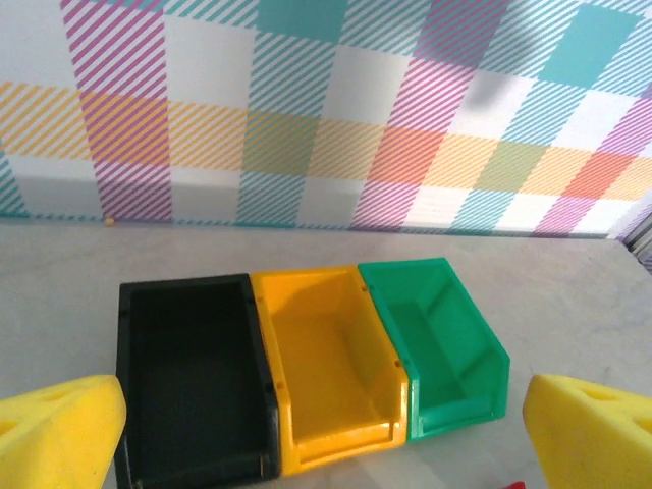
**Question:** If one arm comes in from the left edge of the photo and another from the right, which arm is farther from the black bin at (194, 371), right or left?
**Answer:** Right

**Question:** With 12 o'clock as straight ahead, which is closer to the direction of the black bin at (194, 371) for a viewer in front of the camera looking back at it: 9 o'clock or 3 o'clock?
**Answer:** 3 o'clock

